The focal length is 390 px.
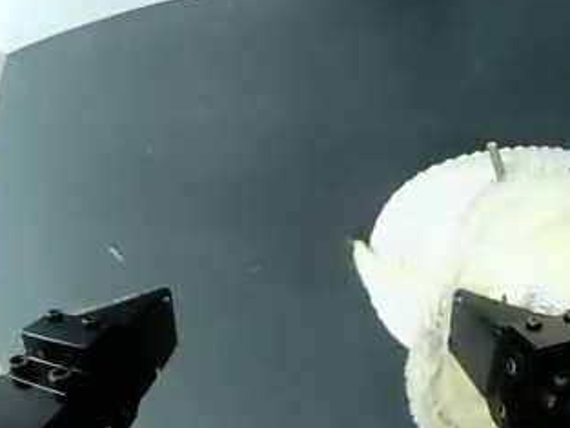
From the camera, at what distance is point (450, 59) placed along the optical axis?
0.538 feet

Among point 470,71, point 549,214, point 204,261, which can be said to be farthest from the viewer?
point 204,261

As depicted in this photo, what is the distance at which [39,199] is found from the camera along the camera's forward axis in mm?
292

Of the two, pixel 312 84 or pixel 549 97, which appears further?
pixel 312 84

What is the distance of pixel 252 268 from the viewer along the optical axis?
0.208 metres

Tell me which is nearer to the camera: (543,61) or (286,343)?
(543,61)

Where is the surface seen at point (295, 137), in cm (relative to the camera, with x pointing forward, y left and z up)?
(19.7, -0.6, 3.9)

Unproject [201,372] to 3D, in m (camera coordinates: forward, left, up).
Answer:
(0.225, 0.053, -0.100)

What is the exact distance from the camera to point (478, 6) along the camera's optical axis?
156 millimetres

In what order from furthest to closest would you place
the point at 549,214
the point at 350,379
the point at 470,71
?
1. the point at 350,379
2. the point at 470,71
3. the point at 549,214

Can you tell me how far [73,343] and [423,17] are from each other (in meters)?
0.197

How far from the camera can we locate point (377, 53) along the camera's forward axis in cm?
17.8

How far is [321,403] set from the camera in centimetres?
19.4

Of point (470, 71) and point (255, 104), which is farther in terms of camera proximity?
point (255, 104)

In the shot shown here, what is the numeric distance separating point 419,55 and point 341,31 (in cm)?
4.4

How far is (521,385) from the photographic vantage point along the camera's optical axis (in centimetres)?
6.5

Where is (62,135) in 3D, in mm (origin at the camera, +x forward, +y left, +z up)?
(276, 185, 58)

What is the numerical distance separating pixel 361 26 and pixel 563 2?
113 millimetres

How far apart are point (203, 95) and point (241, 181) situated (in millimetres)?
59

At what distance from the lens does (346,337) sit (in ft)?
0.617

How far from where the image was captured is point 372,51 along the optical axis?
179mm

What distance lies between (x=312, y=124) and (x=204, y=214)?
0.262 ft

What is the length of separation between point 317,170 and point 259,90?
0.186ft
